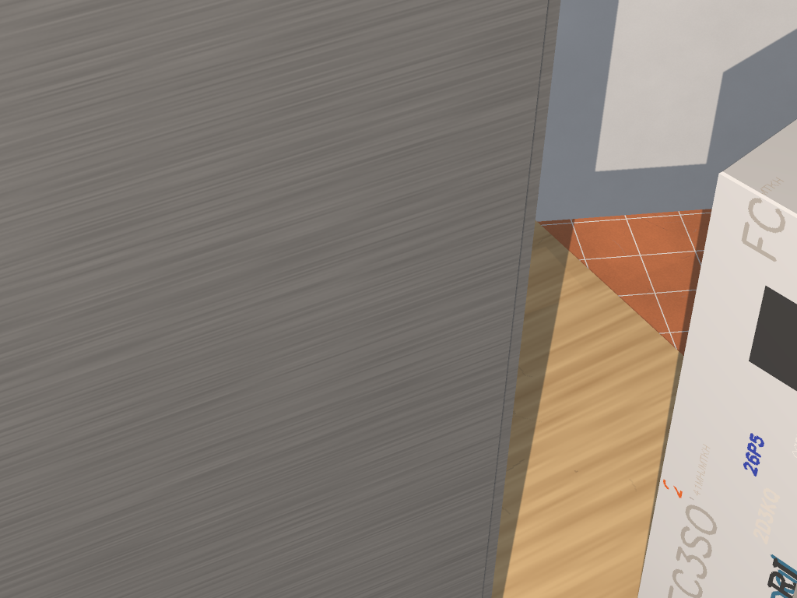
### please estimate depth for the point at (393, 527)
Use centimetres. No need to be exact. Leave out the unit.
61

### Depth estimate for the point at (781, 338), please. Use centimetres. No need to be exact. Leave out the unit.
65

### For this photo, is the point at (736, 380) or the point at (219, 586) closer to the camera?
point at (219, 586)

